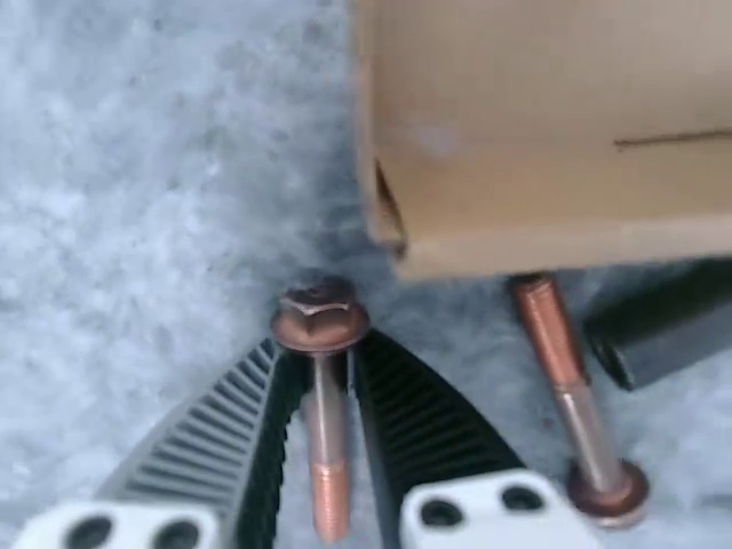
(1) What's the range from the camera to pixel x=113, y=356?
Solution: 11.9 centimetres
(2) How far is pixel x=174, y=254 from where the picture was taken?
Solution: 10.9 centimetres
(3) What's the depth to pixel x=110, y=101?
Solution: 9.6 centimetres
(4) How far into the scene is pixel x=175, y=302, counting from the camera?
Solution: 11.4 centimetres
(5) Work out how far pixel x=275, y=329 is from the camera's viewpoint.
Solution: 10.9 centimetres
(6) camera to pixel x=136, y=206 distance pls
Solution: 10.5 centimetres
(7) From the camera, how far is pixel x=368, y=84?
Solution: 9.3 centimetres
